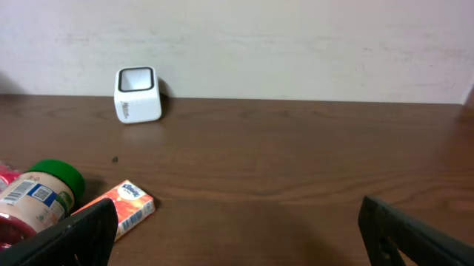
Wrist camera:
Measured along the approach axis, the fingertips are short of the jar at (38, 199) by 4.6 in.
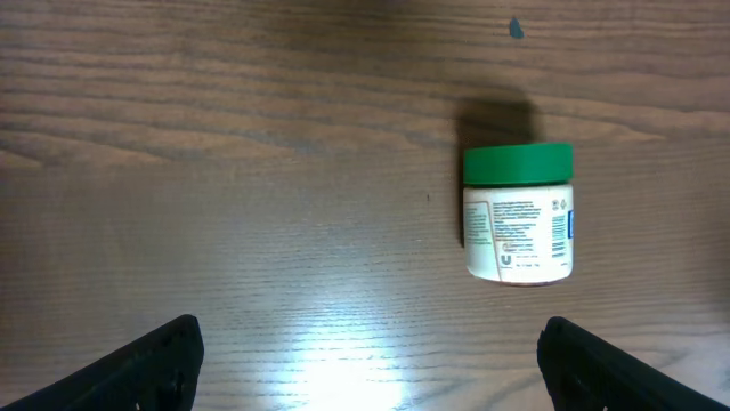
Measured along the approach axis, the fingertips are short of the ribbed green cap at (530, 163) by 5.0 in.
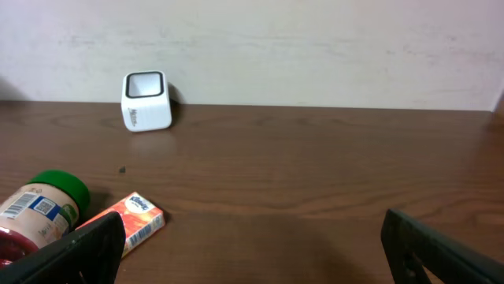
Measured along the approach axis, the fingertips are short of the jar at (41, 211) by 4.6 in.
